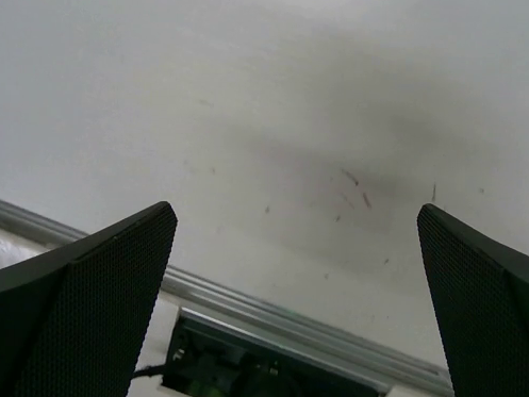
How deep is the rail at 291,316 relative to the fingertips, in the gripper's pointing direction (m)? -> 0.045 metres.
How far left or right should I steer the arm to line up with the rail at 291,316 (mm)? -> 12 millimetres left.
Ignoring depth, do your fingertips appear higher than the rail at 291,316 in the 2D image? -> Yes.
